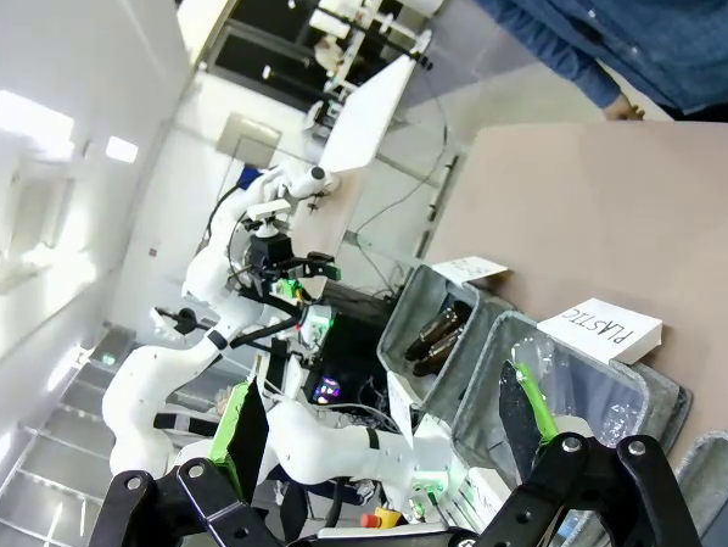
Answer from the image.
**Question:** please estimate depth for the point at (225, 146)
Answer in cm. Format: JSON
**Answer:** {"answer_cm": 544.0}

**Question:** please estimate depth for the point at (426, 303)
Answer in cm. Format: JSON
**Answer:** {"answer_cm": 93.0}

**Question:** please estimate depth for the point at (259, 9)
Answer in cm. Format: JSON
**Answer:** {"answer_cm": 488.3}

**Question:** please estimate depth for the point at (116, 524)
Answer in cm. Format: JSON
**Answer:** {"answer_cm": 7.5}

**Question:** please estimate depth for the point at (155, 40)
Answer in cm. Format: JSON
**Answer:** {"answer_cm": 347.8}

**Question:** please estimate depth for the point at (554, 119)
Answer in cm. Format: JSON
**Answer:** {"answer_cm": 213.2}

